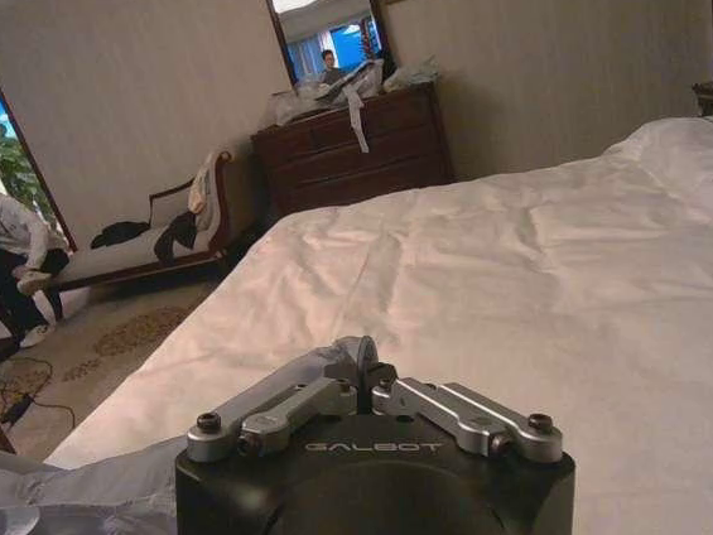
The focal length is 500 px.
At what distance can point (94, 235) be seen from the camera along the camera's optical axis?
4251mm

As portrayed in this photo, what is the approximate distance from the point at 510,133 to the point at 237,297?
9.067ft

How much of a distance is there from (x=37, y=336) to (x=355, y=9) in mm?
3106

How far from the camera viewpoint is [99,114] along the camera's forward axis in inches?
149.59

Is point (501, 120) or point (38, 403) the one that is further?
point (501, 120)

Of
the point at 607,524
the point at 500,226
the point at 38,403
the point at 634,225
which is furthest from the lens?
the point at 38,403

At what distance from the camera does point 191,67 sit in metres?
3.54

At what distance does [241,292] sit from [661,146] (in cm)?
108.6

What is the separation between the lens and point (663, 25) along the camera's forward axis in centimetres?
299.0

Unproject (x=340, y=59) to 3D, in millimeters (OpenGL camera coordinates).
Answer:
(-113, 1408, -3307)

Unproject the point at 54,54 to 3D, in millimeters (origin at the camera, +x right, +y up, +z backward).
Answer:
(-2347, 1658, -3666)

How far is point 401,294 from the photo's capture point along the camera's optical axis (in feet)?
3.00

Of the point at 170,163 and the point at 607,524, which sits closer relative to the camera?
the point at 607,524

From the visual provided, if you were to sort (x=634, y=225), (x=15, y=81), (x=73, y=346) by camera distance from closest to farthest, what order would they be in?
(x=634, y=225)
(x=73, y=346)
(x=15, y=81)

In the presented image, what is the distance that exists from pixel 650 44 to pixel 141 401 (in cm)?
348.0

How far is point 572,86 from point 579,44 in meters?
0.25

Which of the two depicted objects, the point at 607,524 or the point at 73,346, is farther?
the point at 73,346

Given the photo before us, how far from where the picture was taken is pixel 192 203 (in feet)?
10.43

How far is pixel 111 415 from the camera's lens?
0.77m

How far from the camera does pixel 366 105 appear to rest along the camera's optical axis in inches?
115.91

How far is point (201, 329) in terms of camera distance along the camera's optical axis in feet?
3.29

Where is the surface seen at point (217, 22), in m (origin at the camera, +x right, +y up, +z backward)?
(-0.977, 1.731, -3.380)

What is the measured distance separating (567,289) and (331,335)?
0.38 meters
